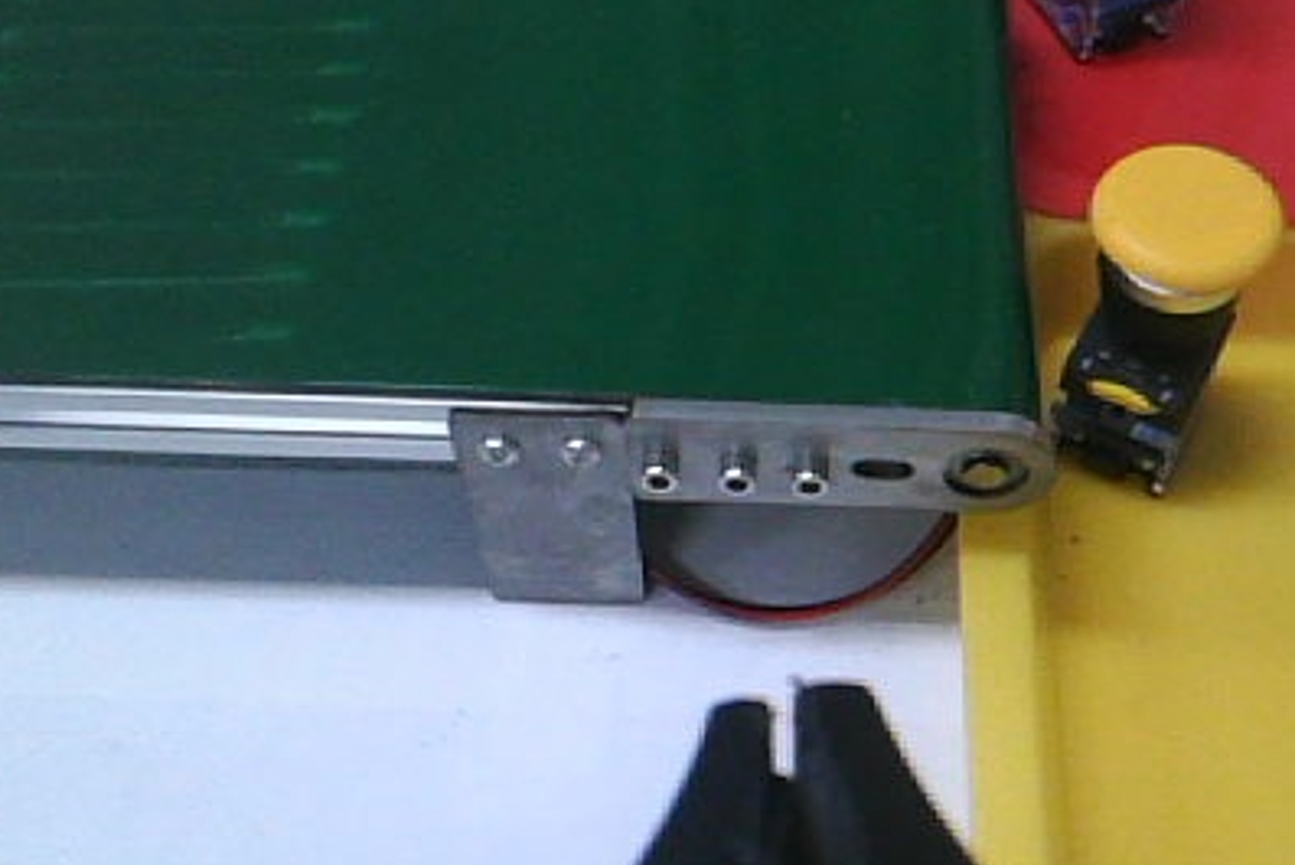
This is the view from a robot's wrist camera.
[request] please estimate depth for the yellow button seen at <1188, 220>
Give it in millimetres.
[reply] 317
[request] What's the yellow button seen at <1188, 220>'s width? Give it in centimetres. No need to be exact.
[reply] 4
